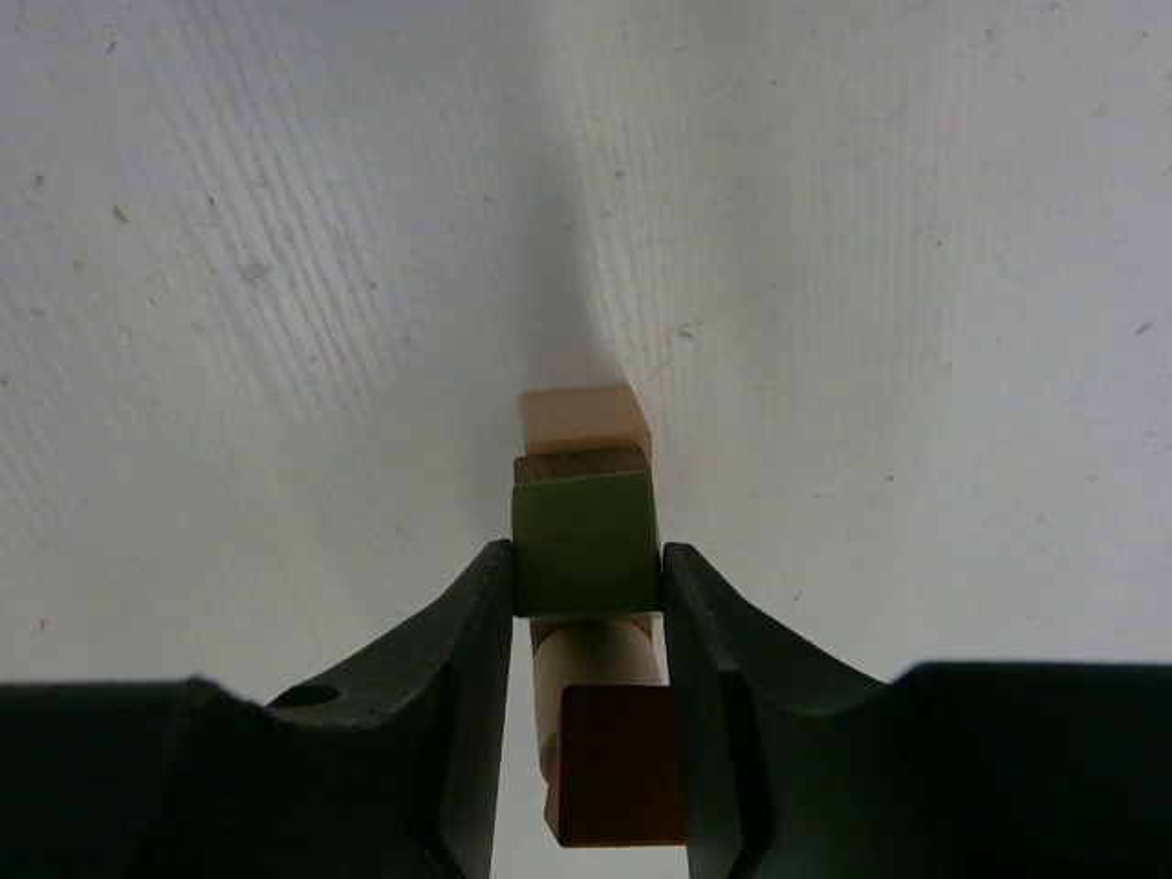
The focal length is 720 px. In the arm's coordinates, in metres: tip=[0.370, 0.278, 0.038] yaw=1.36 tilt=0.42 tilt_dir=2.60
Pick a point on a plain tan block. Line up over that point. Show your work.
Plain tan block: at (568, 420)
Spot straight below the gripper: (593, 537)
Gap right in the image ≈ -0.001 m
Gap up in the image ≈ 0.011 m
Image right, in the arm's axes = (cos(yaw), sin(yaw)) = (cos(1.36), sin(1.36)) = (0.209, 0.978)
Image up, in the arm's axes = (-sin(yaw), cos(yaw)) = (-0.978, 0.209)
Move = gap right * image right + gap up * image up = -0.001 * (0.209, 0.978) + 0.011 * (-0.978, 0.209) = (-0.011, 0.001) m
New position = tip + move = (0.370, 0.278) + (-0.011, 0.001) = (0.359, 0.279) m
Distance to move = sqrt((-0.011)^2 + 0.001^2) = 0.011 m
Lined up before the move (within 0.02 m)? 0.011 < 0.02, so yes
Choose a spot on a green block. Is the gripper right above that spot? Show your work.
Green block: at (583, 530)
Spot straight below the gripper: (593, 537)
Gap right in the image ≈ -0.003 m
Gap up in the image ≈ 0.005 m
Image right, in the arm's axes = (cos(yaw), sin(yaw)) = (cos(1.36), sin(1.36)) = (0.209, 0.978)
Image up, in the arm's axes = (-sin(yaw), cos(yaw)) = (-0.978, 0.209)
Move = gap right * image right + gap up * image up = -0.003 * (0.209, 0.978) + 0.005 * (-0.978, 0.209) = (-0.006, -0.002) m
New position = tip + move = (0.370, 0.278) + (-0.006, -0.002) = (0.364, 0.276) m
Distance to move = sqrt((-0.006)^2 + (-0.002)^2) = 0.006 m
Lined up (within 0.02 m)? 0.006 < 0.02, so yes
